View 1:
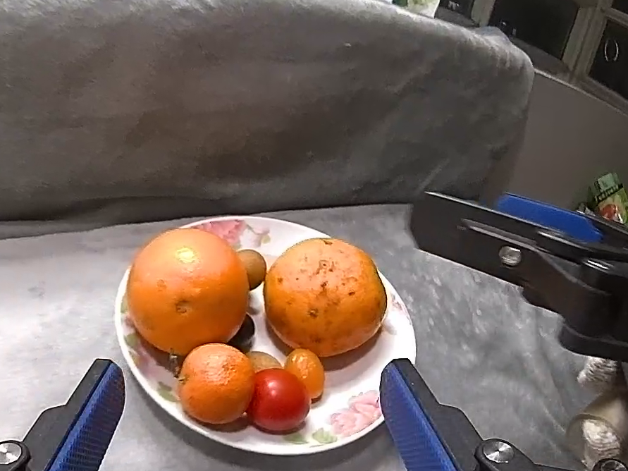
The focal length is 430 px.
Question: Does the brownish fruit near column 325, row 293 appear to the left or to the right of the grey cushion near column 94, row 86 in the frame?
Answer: Right

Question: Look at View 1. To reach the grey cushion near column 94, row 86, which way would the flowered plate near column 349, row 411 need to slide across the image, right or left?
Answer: Left

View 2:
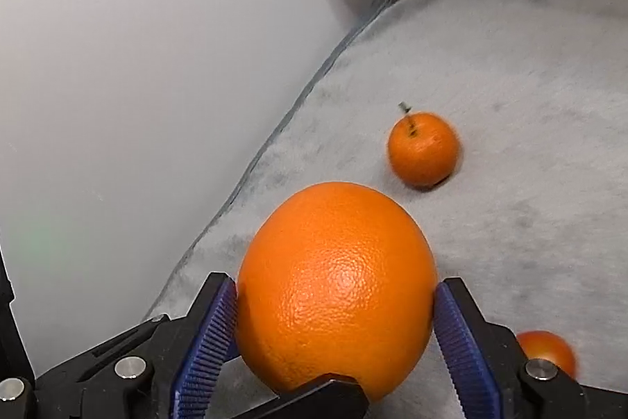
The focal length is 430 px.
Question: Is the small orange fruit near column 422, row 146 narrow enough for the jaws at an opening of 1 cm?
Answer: No

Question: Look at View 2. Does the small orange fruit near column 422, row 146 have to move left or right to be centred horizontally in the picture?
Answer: Left

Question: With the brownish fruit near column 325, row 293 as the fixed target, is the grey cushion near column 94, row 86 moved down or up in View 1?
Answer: Down

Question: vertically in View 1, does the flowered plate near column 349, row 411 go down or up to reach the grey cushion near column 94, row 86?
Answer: Up

